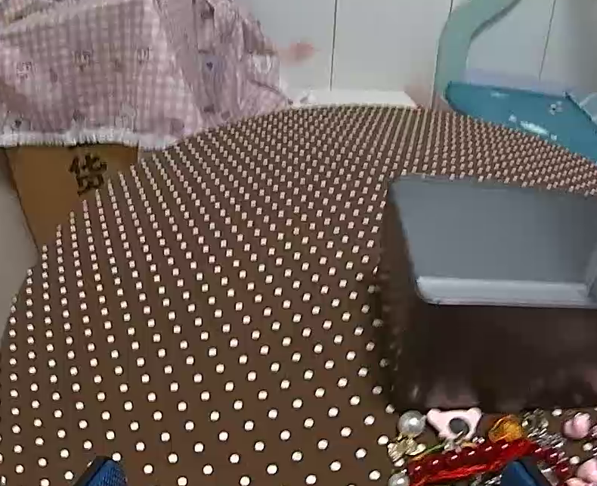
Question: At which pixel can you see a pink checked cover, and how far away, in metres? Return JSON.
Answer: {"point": [118, 63], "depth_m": 0.85}

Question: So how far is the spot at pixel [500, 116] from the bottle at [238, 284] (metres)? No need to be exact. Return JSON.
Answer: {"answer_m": null}

